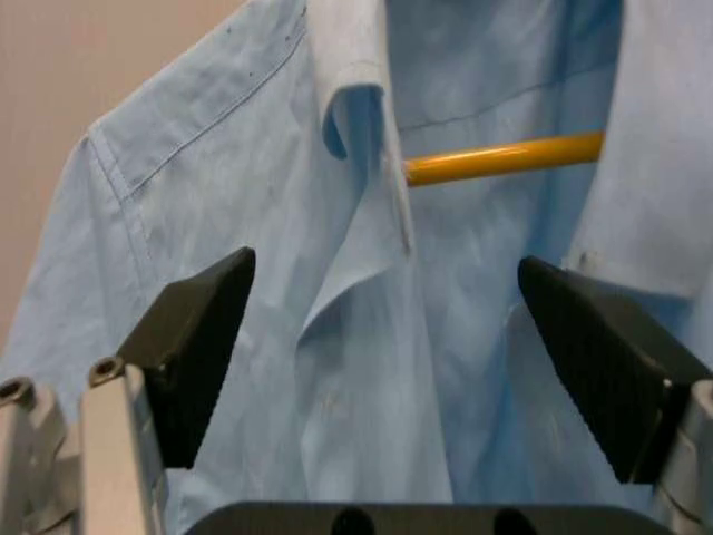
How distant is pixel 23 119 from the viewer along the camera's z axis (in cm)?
34.7

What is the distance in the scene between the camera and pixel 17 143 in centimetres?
34.4

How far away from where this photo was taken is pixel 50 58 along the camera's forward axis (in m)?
0.361

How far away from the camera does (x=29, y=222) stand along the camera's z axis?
34.6 centimetres

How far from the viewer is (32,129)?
0.351m
